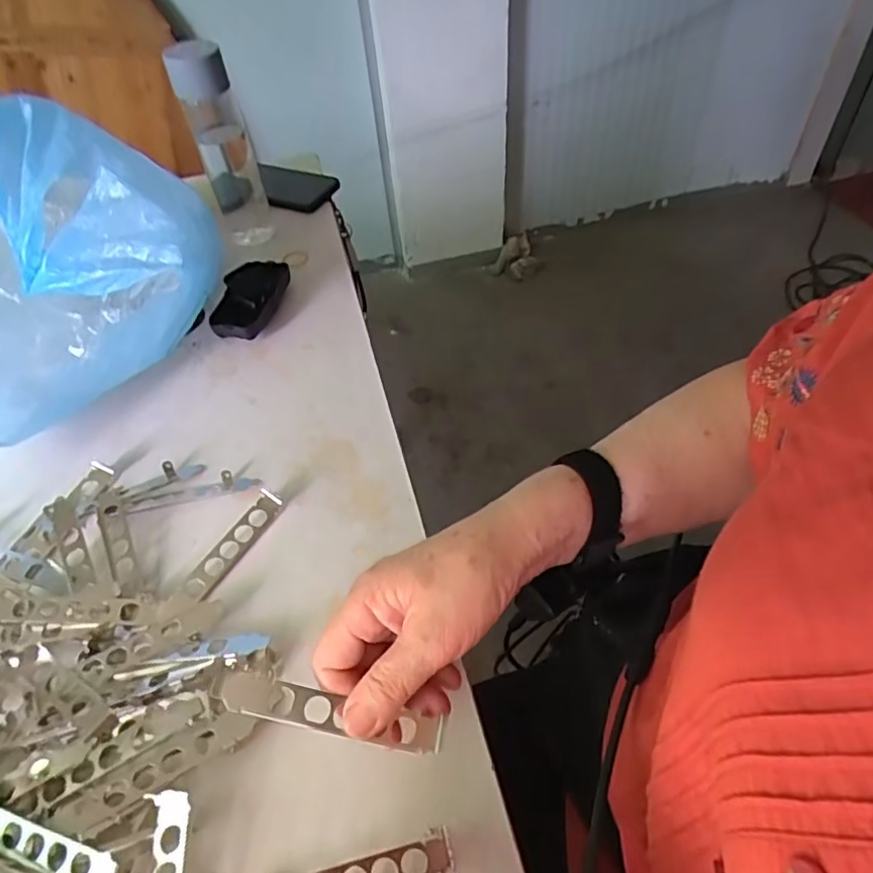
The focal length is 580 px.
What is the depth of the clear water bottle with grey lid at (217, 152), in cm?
64.1
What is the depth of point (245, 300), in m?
0.583
